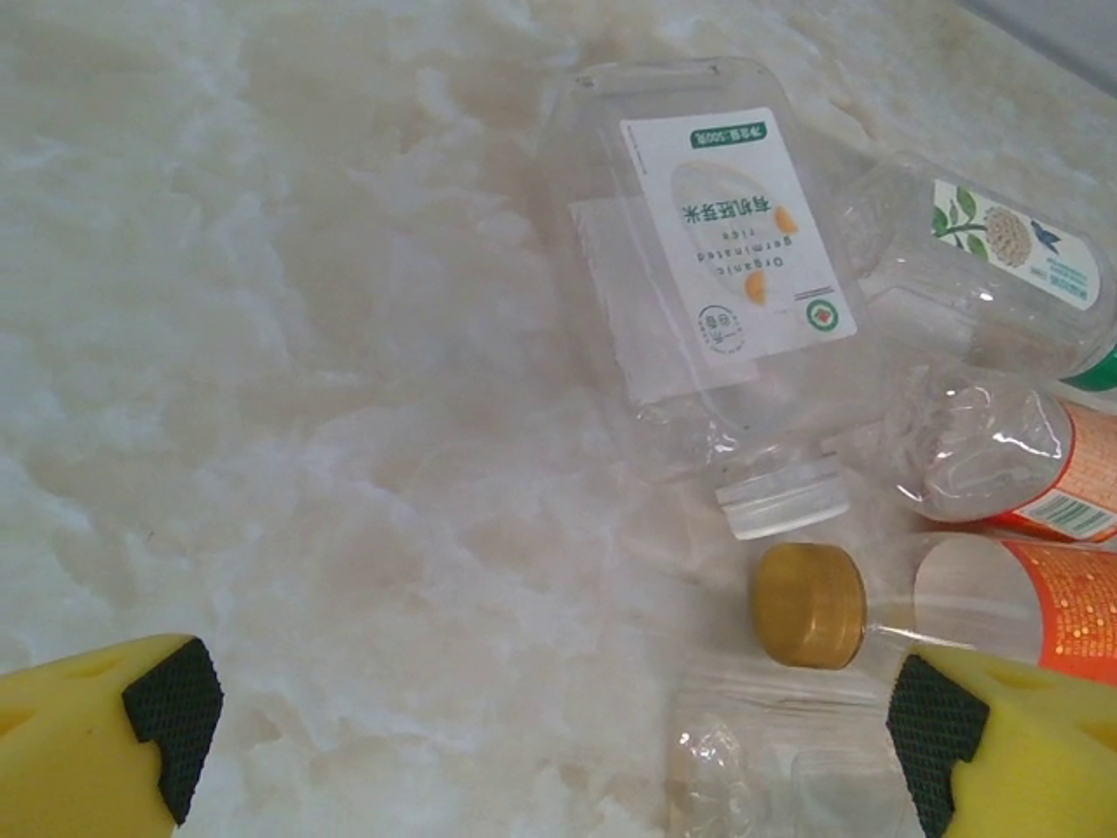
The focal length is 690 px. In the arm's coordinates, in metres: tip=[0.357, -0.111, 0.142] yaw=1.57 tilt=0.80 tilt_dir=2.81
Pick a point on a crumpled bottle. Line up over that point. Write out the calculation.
Crumpled bottle: at (986, 446)
Going straight down, the gripper lands at: (416, 649)
Error right in the image ≈ 0.181 m
Error up in the image ≈ 0.067 m
Image right, in the arm's axes = (cos(yaw), sin(yaw)) = (cos(1.57), sin(1.57)) = (0.001, 1.000)
Image up, in the arm's axes = (-sin(yaw), cos(yaw)) = (-1.000, 0.001)
Move = error right × image right + error up × image up = 0.181 × (0.001, 1.000) + 0.067 × (-1.000, 0.001) = (-0.067, 0.181) m
New position = tip + move = (0.357, -0.111) + (-0.067, 0.181) = (0.290, 0.070) m
Length of the move = √((-0.067)² + 0.181²) = 0.193 m
Lined up before moving (within 0.02 m)? 0.193 ≥ 0.02, so no
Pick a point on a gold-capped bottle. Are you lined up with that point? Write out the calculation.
Gold-capped bottle: at (808, 606)
Going straight down, the gripper lands at: (416, 649)
Error right in the image ≈ 0.111 m
Error up in the image ≈ 0.013 m
Image right, in the arm's axes = (cos(yaw), sin(yaw)) = (cos(1.57), sin(1.57)) = (0.001, 1.000)
Image up, in the arm's axes = (-sin(yaw), cos(yaw)) = (-1.000, 0.001)
Move = error right × image right + error up × image up = 0.111 × (0.001, 1.000) + 0.013 × (-1.000, 0.001) = (-0.013, 0.111) m
New position = tip + move = (0.357, -0.111) + (-0.013, 0.111) = (0.344, 0.000) m
Length of the move = √((-0.013)² + 0.111²) = 0.112 m
Lined up (within 0.02 m)? 0.112 ≥ 0.02, so no
